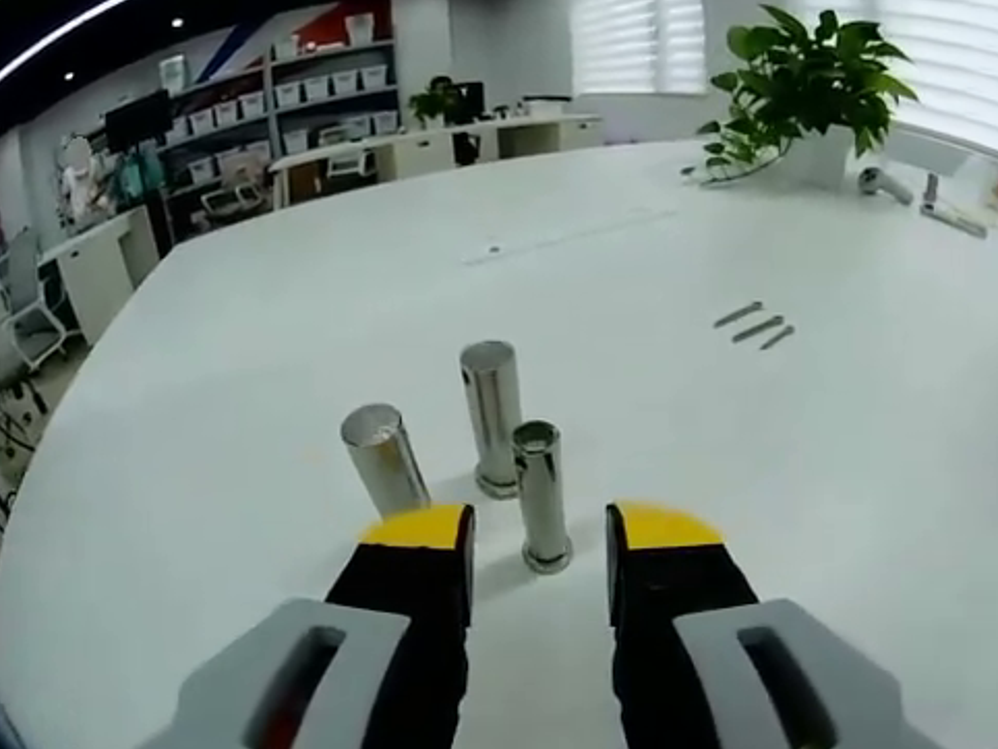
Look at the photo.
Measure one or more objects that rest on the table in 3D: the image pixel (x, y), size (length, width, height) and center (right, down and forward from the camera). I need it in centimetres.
- silver metal cylinder: [535, 443], [1.4, 1.4, 6.1], [1.4, 4.3, 13.5] cm

